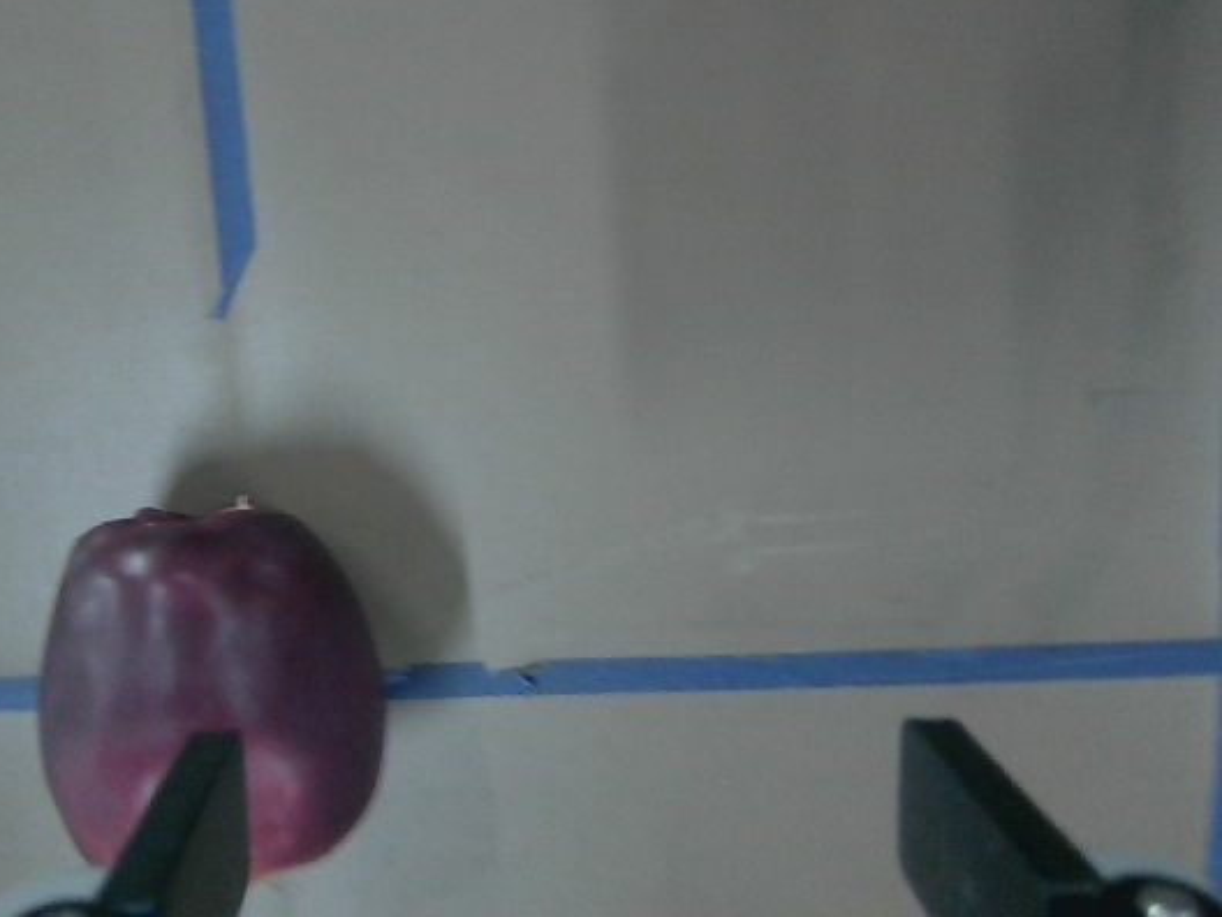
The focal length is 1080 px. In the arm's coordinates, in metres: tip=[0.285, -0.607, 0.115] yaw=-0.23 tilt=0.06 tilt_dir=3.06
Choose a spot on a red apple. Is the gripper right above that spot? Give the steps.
Red apple: pixel (216, 621)
Spot straight below the gripper: (564, 541)
Offset right in the image: about -0.076 m
Offset up in the image: about -0.004 m
Image right, in the arm's axes = (cos(yaw), sin(yaw)) = (cos(-0.23), sin(-0.23)) = (0.974, -0.228)
Image up, in the arm's axes = (-sin(yaw), cos(yaw)) = (0.228, 0.974)
Move = offset right * image right + offset up * image up = -0.076 * (0.974, -0.228) + (-0.004) * (0.228, 0.974) = (-0.075, 0.013) m
Goal = tip + move = (0.285, -0.607) + (-0.075, 0.013) = (0.210, -0.594) m
Distance to move = sqrt((-0.075)^2 + 0.013^2) = 0.076 m
Lined up (within 0.02 m)? 0.076 >= 0.02, so no
